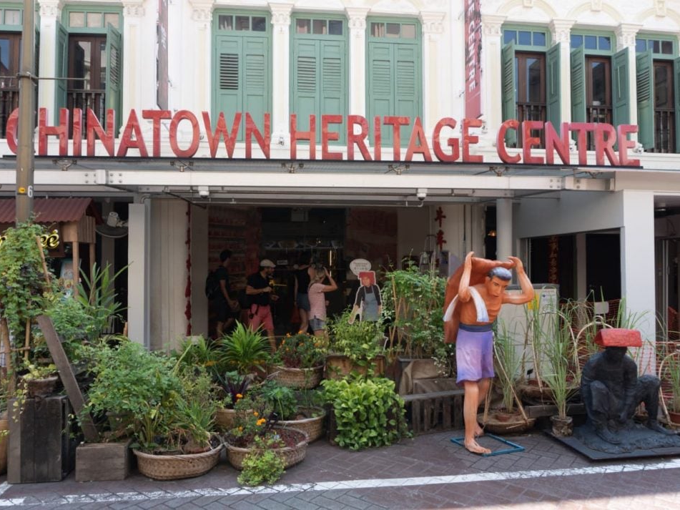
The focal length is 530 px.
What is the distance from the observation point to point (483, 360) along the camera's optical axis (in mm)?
5694

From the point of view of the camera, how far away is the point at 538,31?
10.3m

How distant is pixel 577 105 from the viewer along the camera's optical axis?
393 inches

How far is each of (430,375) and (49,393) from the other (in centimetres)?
432

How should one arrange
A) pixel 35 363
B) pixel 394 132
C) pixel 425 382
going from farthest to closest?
1. pixel 394 132
2. pixel 425 382
3. pixel 35 363

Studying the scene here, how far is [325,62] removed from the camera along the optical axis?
9.72 m

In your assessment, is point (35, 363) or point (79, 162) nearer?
point (35, 363)

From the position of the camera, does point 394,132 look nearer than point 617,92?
Yes

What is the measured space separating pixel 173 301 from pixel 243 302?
195 centimetres

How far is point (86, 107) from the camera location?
9.07m

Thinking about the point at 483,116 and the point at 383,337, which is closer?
the point at 383,337

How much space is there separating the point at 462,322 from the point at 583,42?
7.51 m

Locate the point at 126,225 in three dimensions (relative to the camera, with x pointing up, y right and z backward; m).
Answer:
(0.49, -3.56, -8.73)

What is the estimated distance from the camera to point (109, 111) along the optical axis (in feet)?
27.3

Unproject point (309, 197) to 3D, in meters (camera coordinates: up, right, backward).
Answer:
(0.95, -0.50, -8.73)

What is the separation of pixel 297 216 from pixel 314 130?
433 centimetres

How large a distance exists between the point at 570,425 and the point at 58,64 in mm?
9341

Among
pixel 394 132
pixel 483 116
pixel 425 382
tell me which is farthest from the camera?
pixel 483 116

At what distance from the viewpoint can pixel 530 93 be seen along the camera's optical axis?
405 inches

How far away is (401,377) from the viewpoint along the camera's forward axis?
682 cm

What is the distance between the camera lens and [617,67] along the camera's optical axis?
10079 mm

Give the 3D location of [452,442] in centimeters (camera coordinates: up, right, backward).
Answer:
(-208, 125, -586)

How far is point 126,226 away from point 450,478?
21.2 feet
